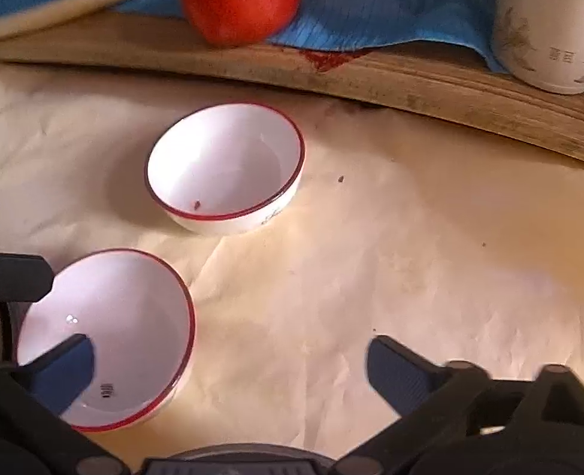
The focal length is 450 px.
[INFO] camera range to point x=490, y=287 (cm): 21.1
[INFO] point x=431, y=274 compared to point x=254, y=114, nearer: point x=431, y=274
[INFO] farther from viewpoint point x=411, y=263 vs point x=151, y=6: point x=151, y=6
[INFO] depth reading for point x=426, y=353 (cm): 19.5
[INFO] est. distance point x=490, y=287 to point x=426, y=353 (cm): 5.1
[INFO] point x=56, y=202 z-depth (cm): 27.0
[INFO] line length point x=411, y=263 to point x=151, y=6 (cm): 25.3
